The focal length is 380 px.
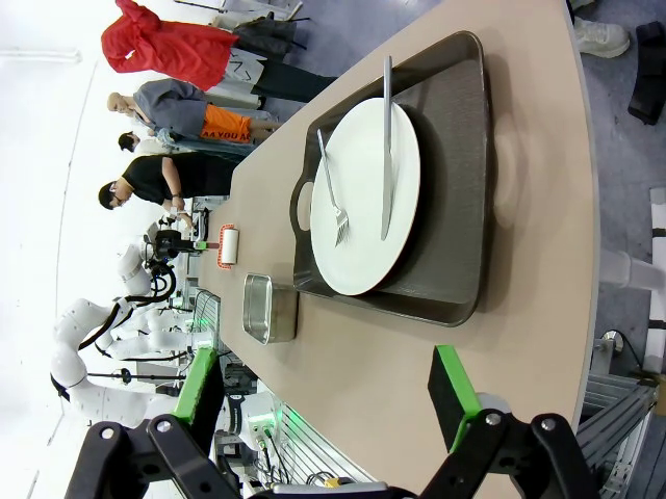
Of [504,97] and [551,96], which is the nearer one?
[551,96]

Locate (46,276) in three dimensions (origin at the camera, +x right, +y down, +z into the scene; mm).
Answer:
(-3580, 252, 3719)

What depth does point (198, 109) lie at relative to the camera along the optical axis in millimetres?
2965

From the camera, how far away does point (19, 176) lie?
137.65 inches

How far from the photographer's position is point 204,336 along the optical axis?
2125 mm

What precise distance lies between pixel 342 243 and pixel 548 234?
294 millimetres

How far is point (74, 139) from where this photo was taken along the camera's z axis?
3.895 m

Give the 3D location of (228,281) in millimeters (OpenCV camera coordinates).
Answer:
(-337, 81, 1165)

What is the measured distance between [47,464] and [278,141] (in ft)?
14.722

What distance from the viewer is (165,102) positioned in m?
2.769

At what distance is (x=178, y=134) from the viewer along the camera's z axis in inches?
122.88

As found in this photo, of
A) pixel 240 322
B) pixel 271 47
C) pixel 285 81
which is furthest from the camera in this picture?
pixel 271 47

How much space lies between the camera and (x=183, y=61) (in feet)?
6.515

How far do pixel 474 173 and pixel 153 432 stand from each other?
1.093 feet

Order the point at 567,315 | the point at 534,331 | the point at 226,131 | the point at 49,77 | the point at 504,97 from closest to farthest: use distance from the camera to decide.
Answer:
the point at 567,315 → the point at 534,331 → the point at 504,97 → the point at 226,131 → the point at 49,77

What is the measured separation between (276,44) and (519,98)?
3.097m

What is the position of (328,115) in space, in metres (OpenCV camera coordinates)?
(-0.010, -0.222, 0.573)

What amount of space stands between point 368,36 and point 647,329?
2096 mm

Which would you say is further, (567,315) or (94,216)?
(94,216)

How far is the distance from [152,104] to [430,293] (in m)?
3.058

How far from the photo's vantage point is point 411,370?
391 mm

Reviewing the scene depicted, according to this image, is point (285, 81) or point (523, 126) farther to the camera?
point (285, 81)

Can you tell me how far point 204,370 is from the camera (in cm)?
12.3
